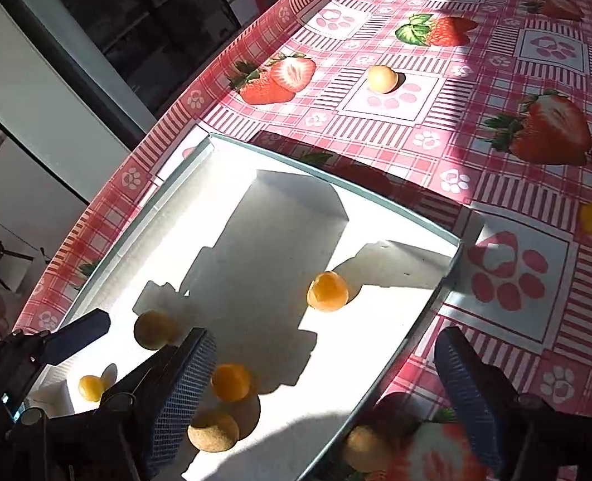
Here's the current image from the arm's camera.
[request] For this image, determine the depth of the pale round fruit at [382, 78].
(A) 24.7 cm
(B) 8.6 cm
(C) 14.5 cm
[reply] A
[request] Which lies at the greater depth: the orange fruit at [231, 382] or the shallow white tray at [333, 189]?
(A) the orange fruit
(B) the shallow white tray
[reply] B
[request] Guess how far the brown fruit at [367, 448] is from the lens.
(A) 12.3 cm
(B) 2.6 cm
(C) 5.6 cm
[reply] A
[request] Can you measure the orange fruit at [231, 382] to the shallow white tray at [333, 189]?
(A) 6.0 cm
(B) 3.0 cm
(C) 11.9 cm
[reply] C
